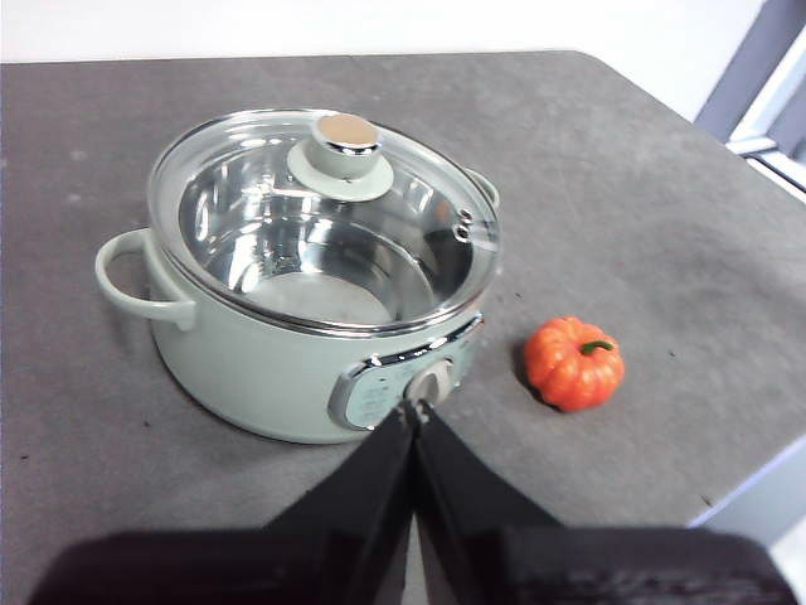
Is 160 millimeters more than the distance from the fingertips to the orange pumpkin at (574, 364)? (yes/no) No
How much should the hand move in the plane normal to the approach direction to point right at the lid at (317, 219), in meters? Left by 0.082 meters, down by 0.035 meters
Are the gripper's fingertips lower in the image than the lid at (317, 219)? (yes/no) Yes
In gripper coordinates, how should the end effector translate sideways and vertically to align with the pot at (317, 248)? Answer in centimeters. Left by 8.5 centimeters, down by 6.3 centimeters
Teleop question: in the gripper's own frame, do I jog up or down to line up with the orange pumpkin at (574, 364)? Down
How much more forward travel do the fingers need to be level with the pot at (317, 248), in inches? Approx. 15.3 inches
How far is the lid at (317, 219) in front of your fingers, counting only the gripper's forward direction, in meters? Approx. 0.377 meters
